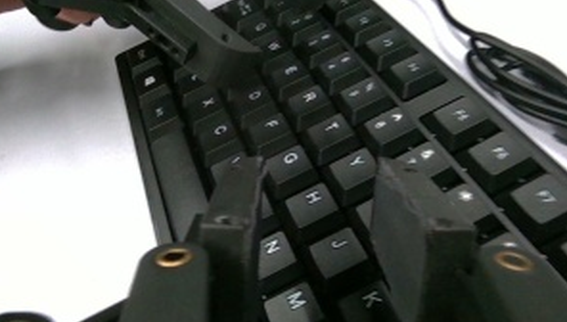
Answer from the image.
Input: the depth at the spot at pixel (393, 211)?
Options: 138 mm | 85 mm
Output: 85 mm
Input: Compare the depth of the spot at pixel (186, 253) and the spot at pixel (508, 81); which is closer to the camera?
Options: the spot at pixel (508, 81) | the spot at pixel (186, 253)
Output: the spot at pixel (186, 253)
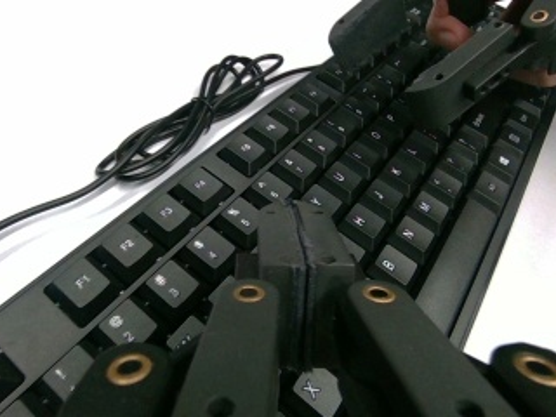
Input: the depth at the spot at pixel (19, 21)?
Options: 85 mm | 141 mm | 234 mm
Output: 234 mm
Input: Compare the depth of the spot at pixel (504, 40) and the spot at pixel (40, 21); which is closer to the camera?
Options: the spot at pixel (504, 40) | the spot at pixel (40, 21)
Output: the spot at pixel (504, 40)
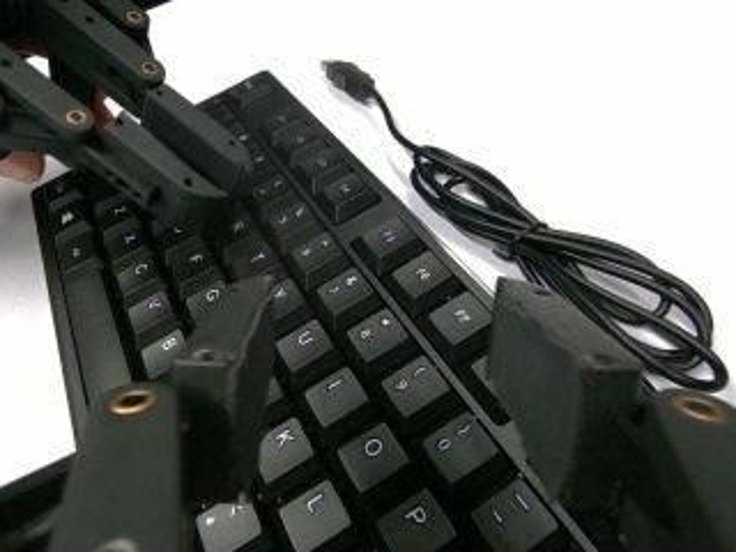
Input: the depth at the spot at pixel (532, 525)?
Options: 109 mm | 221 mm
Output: 109 mm
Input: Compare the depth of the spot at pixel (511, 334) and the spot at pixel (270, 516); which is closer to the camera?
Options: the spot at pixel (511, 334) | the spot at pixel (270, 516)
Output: the spot at pixel (511, 334)
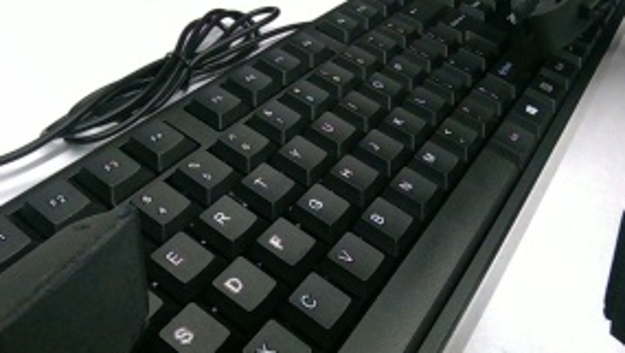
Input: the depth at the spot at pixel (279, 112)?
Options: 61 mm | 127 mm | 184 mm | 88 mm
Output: 184 mm
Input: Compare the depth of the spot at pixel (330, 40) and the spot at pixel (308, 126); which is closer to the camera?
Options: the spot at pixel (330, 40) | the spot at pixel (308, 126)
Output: the spot at pixel (308, 126)
